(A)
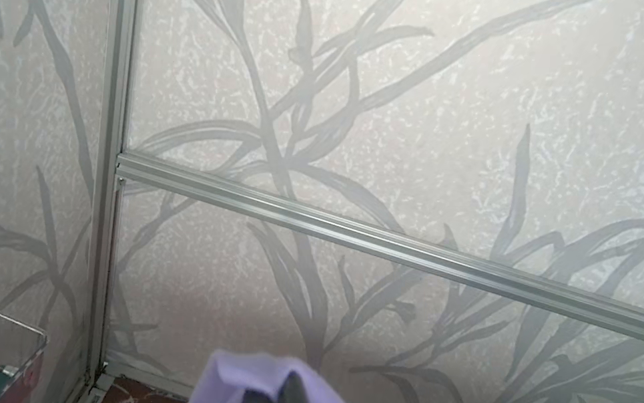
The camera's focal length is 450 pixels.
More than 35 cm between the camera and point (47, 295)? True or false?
true
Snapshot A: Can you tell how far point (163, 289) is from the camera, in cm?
around 77.7 cm
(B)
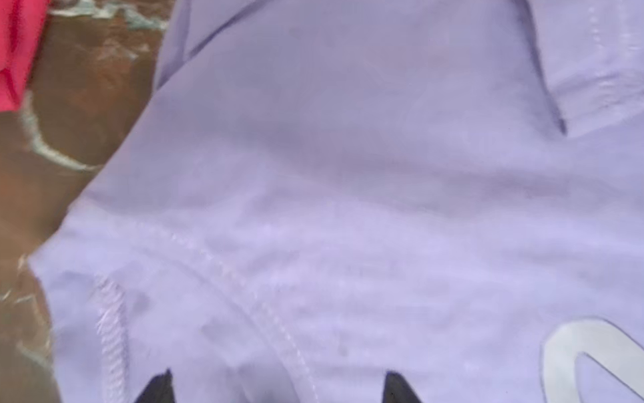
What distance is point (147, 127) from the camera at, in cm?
around 12.9 cm
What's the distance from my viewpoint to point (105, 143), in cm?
around 13.0 cm
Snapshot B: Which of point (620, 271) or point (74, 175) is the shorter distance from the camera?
point (74, 175)
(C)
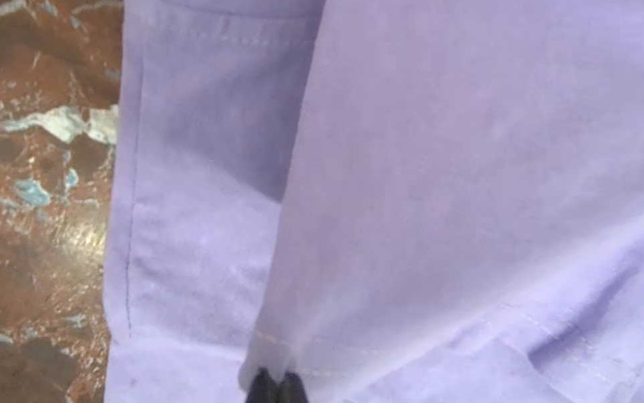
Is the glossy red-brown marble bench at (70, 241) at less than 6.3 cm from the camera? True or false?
false
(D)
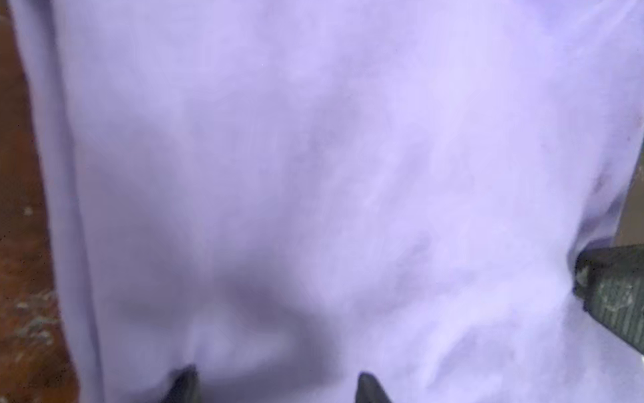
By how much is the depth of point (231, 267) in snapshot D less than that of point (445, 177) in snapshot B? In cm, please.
4.4 cm
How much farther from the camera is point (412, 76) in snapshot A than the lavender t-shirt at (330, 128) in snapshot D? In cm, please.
50.4 cm
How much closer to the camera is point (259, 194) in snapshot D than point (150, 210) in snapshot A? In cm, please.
61.3 cm
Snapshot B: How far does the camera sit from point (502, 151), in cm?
around 14.3 cm
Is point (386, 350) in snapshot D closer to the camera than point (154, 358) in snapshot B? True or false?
true
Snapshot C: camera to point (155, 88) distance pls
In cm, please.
around 13.0 cm
